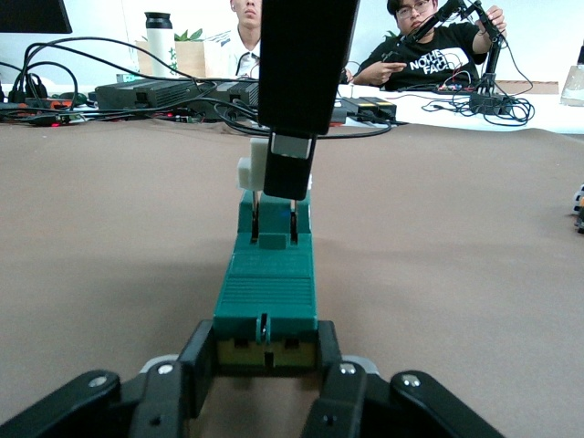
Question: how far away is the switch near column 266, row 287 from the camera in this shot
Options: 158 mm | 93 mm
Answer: 158 mm

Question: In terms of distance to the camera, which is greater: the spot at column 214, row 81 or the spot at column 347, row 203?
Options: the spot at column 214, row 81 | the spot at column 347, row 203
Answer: the spot at column 214, row 81

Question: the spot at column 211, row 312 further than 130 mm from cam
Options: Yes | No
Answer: Yes

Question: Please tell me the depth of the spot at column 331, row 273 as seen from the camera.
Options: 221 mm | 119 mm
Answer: 221 mm

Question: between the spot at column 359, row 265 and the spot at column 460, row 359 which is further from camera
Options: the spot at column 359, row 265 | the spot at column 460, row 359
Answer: the spot at column 359, row 265

